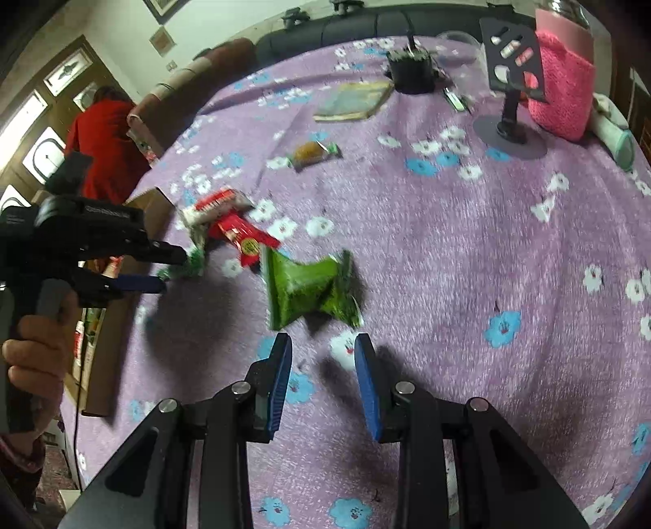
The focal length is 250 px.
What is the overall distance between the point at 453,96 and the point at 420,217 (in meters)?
0.20

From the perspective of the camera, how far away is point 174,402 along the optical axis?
0.214ft

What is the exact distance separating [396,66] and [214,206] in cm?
27.3

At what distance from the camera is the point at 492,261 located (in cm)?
12.7

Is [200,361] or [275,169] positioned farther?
[275,169]

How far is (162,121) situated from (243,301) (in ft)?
4.58

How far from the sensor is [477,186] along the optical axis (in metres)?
0.15

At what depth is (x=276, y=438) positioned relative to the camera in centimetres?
12.4

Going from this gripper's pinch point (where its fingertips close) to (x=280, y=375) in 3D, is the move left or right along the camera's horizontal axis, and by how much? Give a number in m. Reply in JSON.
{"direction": "left", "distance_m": 0.017}

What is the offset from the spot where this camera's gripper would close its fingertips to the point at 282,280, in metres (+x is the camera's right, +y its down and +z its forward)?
(-0.023, -0.033, 0.008)

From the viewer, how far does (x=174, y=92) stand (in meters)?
0.91

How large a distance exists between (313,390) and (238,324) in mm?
73

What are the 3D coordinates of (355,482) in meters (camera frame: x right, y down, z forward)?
(0.017, 0.110, 0.099)

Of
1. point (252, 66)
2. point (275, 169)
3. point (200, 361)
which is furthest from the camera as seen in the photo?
point (252, 66)

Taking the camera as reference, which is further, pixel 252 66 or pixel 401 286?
pixel 252 66

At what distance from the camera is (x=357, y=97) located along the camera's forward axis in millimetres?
263

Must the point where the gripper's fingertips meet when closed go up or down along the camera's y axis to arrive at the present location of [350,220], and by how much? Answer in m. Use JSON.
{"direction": "up", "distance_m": 0.076}

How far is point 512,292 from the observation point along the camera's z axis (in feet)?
0.38

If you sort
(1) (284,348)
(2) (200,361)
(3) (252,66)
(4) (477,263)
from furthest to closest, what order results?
1. (3) (252,66)
2. (2) (200,361)
3. (4) (477,263)
4. (1) (284,348)

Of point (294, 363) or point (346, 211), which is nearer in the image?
point (294, 363)

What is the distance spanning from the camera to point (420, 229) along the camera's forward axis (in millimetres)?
155

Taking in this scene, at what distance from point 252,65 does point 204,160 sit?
139.1 cm

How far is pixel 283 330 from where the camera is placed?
0.16 metres

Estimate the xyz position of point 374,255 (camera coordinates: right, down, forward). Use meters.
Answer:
(0.033, -0.013, 0.159)

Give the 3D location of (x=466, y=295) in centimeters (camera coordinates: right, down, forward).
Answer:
(8.2, 1.2, 12.5)

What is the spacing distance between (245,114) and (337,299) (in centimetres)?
41.6

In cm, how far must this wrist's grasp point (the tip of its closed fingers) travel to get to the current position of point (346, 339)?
1.7
